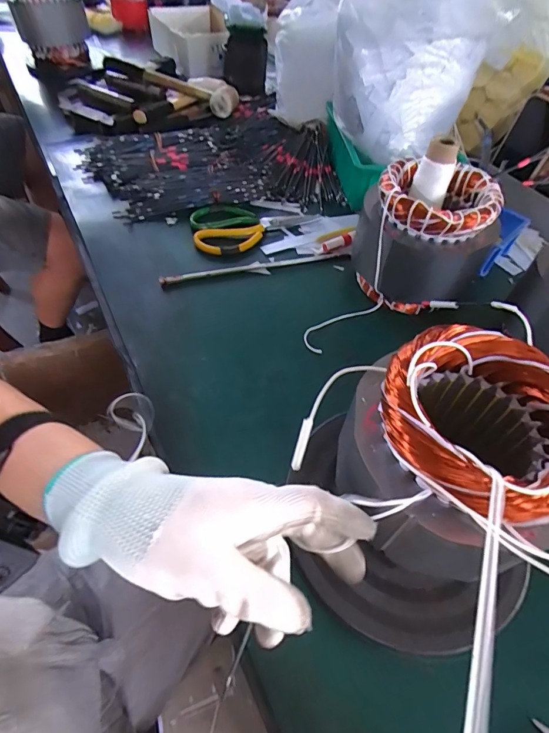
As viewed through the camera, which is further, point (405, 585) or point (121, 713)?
point (121, 713)

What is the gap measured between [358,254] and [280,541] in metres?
0.391

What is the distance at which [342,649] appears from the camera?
28.1 cm

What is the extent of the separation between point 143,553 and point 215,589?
38 millimetres

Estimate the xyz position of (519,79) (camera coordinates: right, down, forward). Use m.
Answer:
(0.404, -0.474, 0.668)

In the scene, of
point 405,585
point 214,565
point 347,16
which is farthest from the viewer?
point 347,16

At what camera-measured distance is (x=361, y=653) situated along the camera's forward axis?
10.97 inches

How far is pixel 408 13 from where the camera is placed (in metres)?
0.524

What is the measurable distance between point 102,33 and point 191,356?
1.146m

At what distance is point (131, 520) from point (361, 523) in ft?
0.452

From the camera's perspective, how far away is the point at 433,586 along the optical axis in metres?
0.306

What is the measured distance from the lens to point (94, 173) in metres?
0.664

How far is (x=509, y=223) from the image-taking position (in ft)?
1.780

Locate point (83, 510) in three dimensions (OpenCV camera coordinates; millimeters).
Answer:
(-99, 74, 209)

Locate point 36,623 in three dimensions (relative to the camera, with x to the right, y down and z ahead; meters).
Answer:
(-0.176, 0.190, 0.299)

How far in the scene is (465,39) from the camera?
1.885 ft

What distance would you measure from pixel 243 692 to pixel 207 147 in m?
1.079

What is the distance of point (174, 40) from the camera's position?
95.5 centimetres

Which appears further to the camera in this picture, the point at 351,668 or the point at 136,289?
the point at 136,289

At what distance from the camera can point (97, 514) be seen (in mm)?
207

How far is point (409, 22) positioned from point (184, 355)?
0.522 metres

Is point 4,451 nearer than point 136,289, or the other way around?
point 4,451

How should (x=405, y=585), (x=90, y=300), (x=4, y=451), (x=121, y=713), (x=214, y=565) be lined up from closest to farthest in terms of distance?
(x=214, y=565)
(x=4, y=451)
(x=405, y=585)
(x=121, y=713)
(x=90, y=300)
